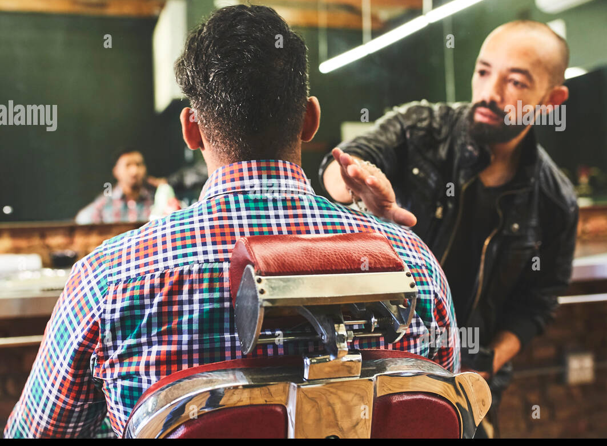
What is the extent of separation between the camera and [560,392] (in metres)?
2.82

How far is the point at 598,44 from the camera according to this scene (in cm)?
389

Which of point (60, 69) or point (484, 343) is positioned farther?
point (60, 69)

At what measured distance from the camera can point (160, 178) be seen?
4042mm

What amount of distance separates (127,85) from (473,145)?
9.45 ft

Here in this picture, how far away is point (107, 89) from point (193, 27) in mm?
3196

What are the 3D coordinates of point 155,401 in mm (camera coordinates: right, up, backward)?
(-196, -236, -737)

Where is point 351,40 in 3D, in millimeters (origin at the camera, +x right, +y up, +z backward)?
(386, 1477, -4547)

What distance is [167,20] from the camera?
408 cm

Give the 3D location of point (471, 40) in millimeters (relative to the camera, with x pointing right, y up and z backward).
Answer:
(847, 920, -2857)

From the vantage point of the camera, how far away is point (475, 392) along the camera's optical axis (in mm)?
870

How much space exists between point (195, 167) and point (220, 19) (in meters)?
2.97

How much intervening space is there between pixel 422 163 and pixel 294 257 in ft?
4.38

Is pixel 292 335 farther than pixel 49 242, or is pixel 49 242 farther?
pixel 49 242

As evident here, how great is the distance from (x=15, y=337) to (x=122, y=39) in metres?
2.67

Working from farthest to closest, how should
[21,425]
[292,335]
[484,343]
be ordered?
[484,343] → [21,425] → [292,335]

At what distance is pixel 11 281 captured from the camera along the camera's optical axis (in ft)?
8.13

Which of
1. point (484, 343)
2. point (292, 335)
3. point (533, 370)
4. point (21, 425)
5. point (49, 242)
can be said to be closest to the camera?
point (292, 335)

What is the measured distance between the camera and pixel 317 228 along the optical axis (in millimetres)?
1023

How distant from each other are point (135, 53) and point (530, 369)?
3.30 m

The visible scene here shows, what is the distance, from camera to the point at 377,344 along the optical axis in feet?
3.14

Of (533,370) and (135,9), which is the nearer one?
(533,370)

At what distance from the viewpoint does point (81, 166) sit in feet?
12.9
